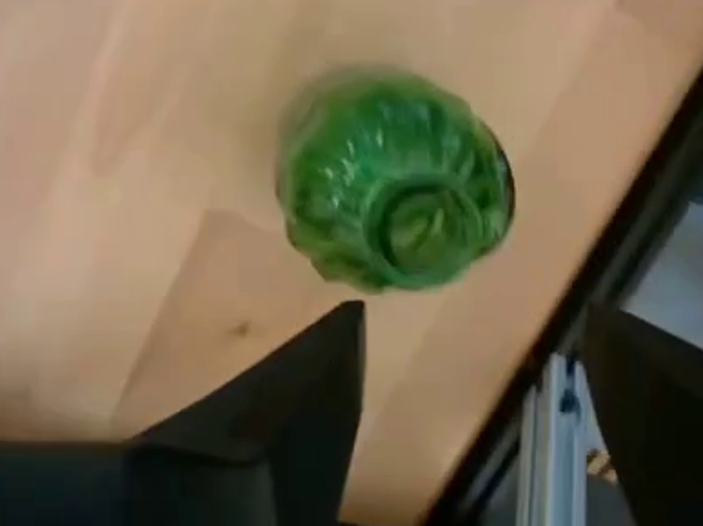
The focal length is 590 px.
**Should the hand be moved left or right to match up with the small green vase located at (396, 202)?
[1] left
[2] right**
[1]

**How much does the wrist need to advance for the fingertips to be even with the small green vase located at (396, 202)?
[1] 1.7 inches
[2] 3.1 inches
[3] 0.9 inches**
[1]

